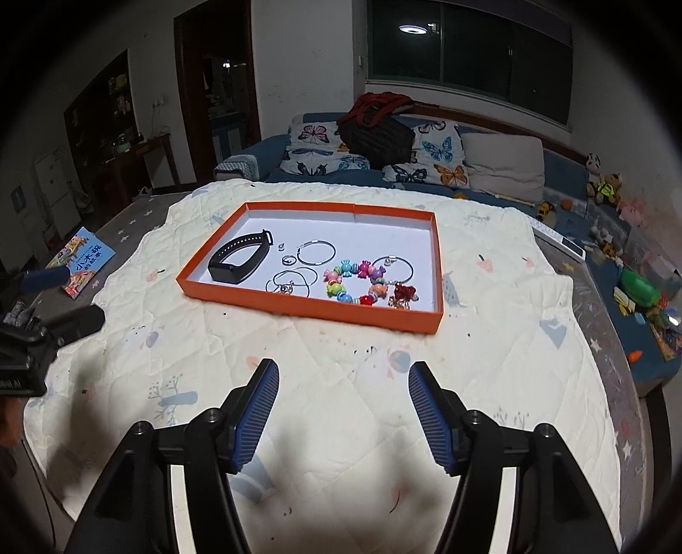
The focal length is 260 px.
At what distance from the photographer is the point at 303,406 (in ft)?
0.609

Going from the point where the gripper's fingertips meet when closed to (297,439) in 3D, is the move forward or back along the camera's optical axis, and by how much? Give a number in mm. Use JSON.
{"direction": "forward", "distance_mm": 37}

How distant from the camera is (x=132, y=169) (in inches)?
75.56

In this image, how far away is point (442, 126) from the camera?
1.311 meters

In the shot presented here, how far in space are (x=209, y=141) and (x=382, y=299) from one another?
9.494 ft

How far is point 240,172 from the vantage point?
1183mm

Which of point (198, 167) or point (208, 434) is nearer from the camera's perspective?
point (208, 434)

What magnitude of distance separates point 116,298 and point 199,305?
0.533ft

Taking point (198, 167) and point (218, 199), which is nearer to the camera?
point (218, 199)

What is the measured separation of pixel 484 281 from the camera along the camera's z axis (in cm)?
27.9

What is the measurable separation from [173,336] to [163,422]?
0.100m

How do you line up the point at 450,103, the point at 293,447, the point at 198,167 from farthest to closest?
the point at 198,167 > the point at 450,103 > the point at 293,447

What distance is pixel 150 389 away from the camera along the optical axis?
18.8 cm

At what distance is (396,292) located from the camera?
0.858 feet

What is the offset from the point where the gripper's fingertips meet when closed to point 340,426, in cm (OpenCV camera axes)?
(-0.2, 6.0, 4.4)

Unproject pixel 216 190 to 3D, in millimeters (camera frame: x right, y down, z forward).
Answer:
(-262, -217, 471)

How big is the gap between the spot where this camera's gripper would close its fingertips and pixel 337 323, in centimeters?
11.3

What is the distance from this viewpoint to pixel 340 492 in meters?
0.137

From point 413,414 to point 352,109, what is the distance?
186.3 centimetres

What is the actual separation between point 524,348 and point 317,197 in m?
0.389

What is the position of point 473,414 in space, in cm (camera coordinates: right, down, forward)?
(4.3, 4.0, 7.2)

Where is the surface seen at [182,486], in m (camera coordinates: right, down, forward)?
(-0.119, 0.144, 0.129)

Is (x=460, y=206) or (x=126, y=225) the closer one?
(x=460, y=206)

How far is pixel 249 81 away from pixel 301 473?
232.6cm

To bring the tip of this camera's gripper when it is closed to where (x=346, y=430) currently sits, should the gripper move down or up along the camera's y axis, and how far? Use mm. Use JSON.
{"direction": "down", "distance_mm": 62}

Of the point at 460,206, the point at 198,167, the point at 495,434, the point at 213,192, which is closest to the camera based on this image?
the point at 495,434

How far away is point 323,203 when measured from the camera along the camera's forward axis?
0.361 metres
